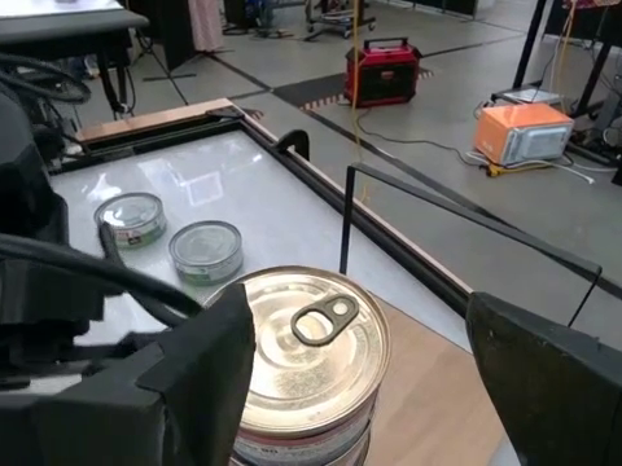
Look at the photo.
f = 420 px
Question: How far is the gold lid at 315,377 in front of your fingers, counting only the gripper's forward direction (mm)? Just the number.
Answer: 37

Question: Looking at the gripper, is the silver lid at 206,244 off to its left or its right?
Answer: left

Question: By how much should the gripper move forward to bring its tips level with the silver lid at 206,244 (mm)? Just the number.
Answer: 369

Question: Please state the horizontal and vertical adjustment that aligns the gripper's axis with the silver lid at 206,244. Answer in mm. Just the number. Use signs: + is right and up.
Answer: [-153, -130]

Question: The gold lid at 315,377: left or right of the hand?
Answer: left

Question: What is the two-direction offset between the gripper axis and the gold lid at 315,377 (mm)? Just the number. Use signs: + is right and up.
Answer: [-14, -53]

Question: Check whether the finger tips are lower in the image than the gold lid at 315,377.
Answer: no

